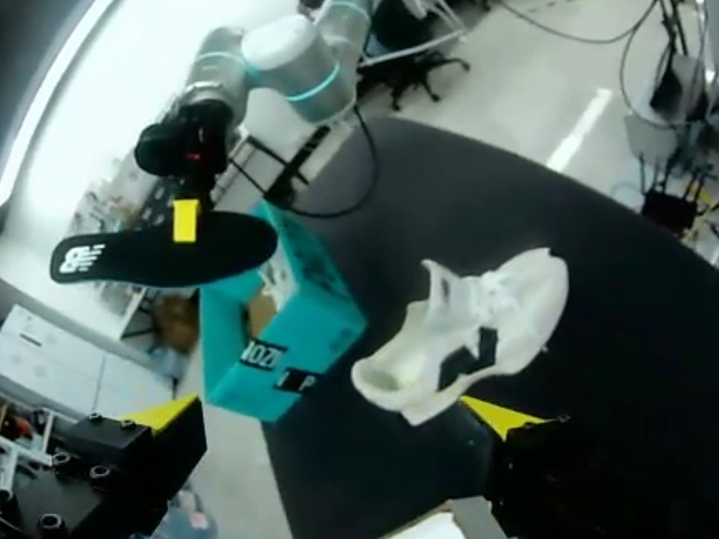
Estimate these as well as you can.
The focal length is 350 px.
Operator: In this image, is the spot at pixel (x=97, y=133) over 100 cm away from the camera? True or false?
Robot: True.
Operator: In this image, is the spot at pixel (x=403, y=132) over 130 cm away from the camera? True or false?
Robot: False.
Operator: In this image, is the insole at (x=163, y=250) over 60 cm away from the camera? True or false?
Robot: False.
